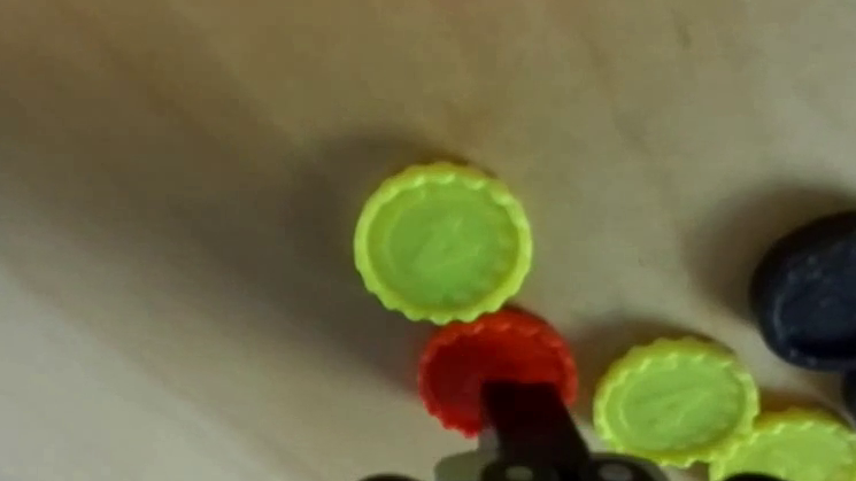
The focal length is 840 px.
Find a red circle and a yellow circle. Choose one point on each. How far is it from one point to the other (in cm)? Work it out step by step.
Red circle: pixel (457, 369), depth ≈ 16.8 cm
Yellow circle: pixel (444, 243), depth ≈ 15.1 cm
Offset in the image plane ≈ 2.4 cm
Depth offset = 16.8 − 15.1 = 1.7 cm
Total distance = √(offset in the image plane² + depth offset²) = √(2.4² + 1.7²) = 2.9 cm
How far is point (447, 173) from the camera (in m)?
0.144
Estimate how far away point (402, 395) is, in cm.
18.1
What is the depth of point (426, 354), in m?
0.169
